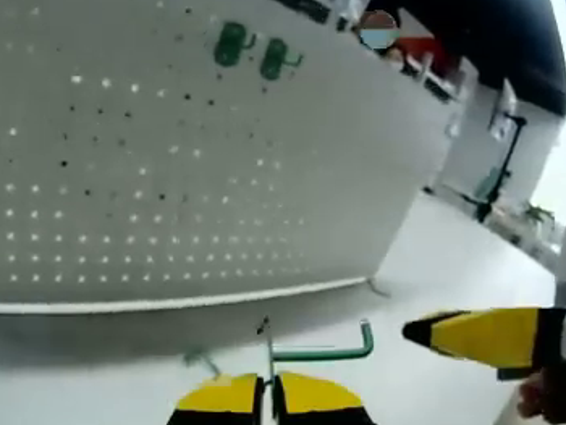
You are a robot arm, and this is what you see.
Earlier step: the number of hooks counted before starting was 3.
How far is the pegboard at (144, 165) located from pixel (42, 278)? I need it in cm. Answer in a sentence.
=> The distance separating the pegboard at (144, 165) and pixel (42, 278) is roughly 16.6 centimetres.
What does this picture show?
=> A wrist or gripper camera view shows yellow-and-black gripper fingers at a thin hook with a green section, in front of a pale board dotted with holes above a white surface.
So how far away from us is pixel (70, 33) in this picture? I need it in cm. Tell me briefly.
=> The depth of pixel (70, 33) is 20.8 centimetres.
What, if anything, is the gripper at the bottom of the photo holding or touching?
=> It appears to be holding a thin metal hook with a green section.
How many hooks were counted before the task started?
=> 3 hooks were counted before the task started.
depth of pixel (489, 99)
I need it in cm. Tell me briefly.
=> The distance between the lens and pixel (489, 99) is 452.1 centimetres.
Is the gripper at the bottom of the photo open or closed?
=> It is closed or nearly closed, with its two yellow fingertips close together.
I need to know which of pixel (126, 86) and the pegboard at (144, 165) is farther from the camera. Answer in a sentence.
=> Between pixel (126, 86) and the pegboard at (144, 165), the one lying at greater depth is the pegboard at (144, 165).
